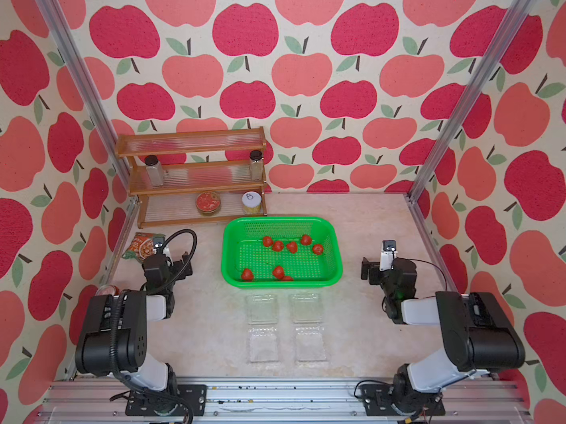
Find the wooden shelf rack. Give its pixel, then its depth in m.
(177, 178), 1.168 m
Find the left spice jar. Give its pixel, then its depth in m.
(152, 163), 0.984 m
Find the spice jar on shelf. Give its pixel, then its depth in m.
(256, 161), 1.002 m
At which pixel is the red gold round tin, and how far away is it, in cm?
(208, 203), 113.8 cm
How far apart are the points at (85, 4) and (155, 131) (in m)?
0.383
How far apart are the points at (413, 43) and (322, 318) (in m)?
0.851
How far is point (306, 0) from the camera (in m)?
0.774
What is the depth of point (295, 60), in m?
0.885
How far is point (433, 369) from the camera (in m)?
0.578
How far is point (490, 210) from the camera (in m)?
0.851
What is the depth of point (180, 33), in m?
0.818
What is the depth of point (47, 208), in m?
0.749
